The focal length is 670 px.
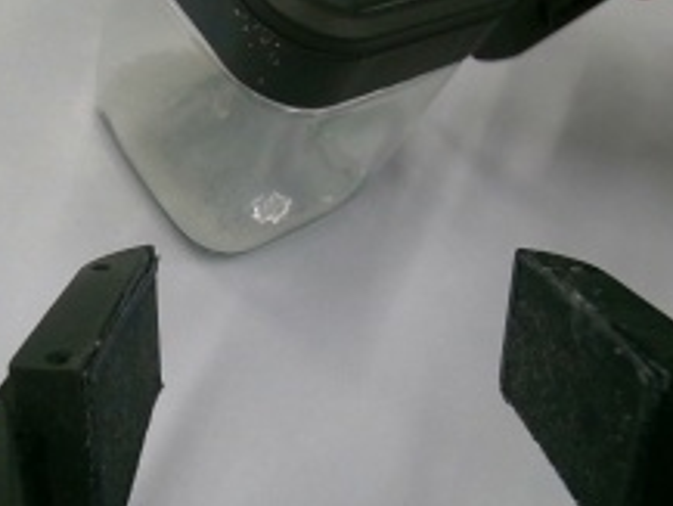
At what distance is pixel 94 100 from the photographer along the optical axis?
19.7 centimetres

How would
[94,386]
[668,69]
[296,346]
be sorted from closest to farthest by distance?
[94,386] < [296,346] < [668,69]

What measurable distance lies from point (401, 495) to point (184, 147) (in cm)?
10.6

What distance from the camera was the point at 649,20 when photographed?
334mm

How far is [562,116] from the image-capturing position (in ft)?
0.905

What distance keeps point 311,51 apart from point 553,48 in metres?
0.197

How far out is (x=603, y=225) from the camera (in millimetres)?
254

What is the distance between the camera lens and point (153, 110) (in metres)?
0.171

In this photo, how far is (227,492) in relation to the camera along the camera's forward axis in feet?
0.519

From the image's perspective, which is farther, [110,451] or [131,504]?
[131,504]

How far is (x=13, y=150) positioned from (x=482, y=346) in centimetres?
14.8

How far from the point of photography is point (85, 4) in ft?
0.703

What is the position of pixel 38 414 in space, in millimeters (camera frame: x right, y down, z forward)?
(-32, 18, 69)

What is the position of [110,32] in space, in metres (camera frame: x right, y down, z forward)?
(-0.058, -0.056, 0.169)

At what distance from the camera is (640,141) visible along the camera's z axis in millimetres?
286

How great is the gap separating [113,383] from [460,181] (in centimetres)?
17.9

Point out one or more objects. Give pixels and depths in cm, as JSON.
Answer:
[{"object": "jar", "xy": [262, 150], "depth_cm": 15.6}]

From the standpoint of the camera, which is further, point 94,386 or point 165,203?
point 165,203
